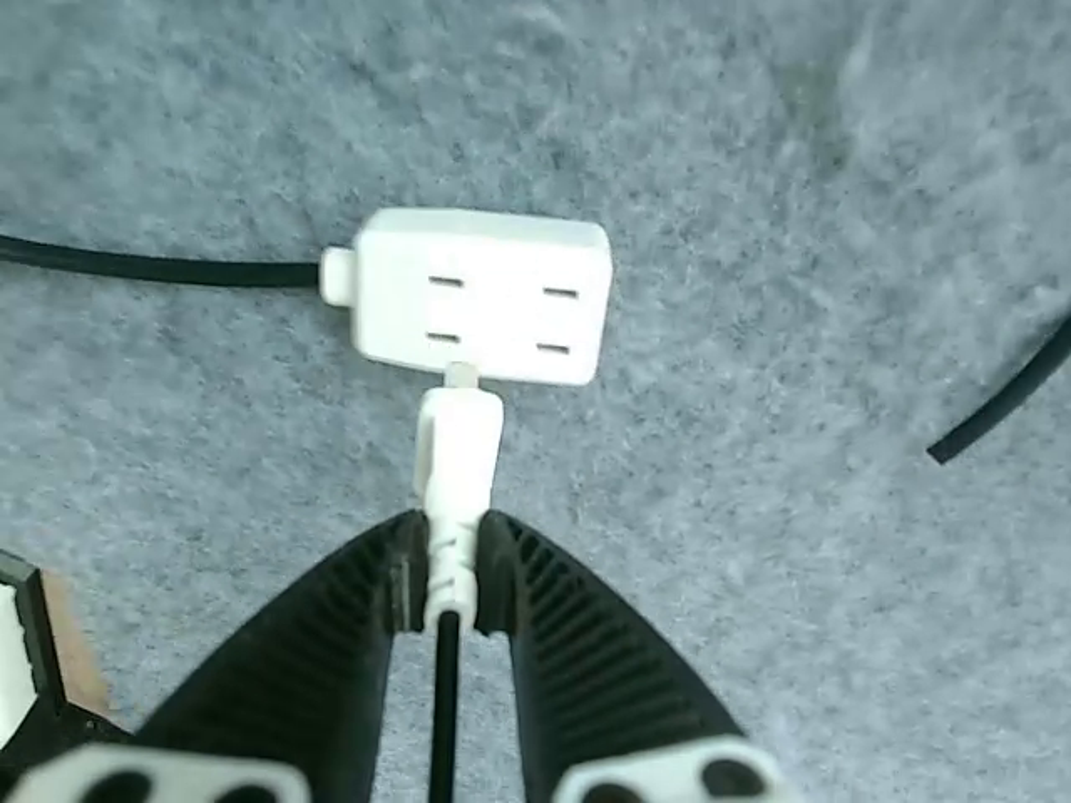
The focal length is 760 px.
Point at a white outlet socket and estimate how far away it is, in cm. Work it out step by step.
Pixel: (477, 308)
Edge pixels: (320, 278), (607, 307)
Apparent size = √((607 - 320)² + (307 - 278)²) = 288 px
Physical size ≈ 6.2 cm
Depth = focal length × physical size / apparent size = 760 × 6.2 / 288 = 16.4 cm
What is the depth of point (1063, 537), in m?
0.206
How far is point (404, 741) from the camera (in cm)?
25.2
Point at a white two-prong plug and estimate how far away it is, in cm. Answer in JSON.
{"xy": [457, 444], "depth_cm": 13.3}
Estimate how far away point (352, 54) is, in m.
0.160
